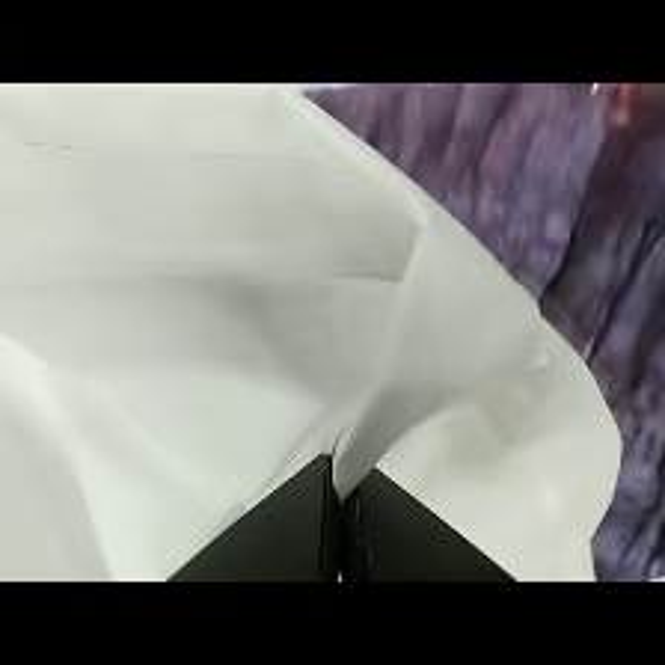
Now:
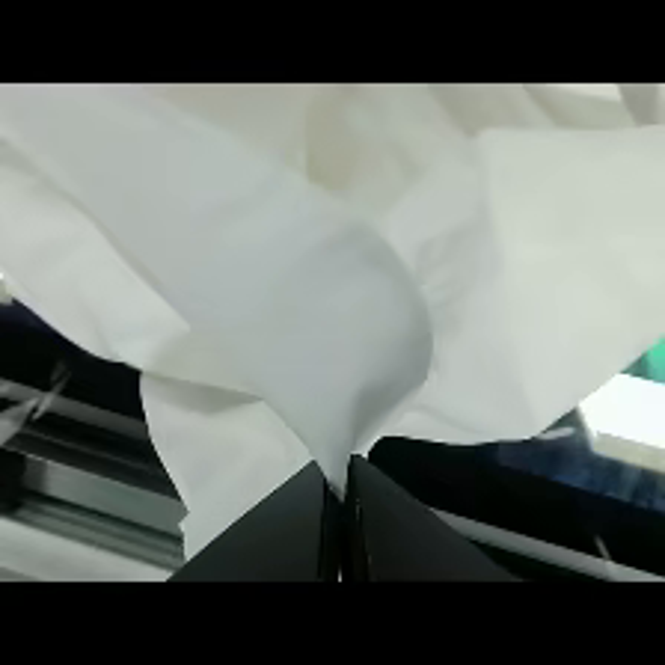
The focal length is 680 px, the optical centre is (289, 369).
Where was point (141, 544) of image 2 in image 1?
out of view
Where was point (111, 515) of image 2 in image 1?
out of view
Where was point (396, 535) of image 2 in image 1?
on the gripper
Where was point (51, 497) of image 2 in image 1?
out of view
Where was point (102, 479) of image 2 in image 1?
out of view
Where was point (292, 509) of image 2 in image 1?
on the gripper
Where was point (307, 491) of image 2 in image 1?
on the gripper
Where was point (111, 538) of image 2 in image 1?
out of view
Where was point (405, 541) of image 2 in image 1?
on the gripper
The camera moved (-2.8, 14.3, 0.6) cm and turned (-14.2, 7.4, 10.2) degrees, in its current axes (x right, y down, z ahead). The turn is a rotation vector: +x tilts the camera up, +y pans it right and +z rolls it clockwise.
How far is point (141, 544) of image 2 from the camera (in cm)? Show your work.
In image 1: out of view, so can't triangulate
Estimated depth ≈ 40.9 cm
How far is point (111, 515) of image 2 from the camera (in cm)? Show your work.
In image 1: out of view, so can't triangulate
Estimated depth ≈ 40.8 cm
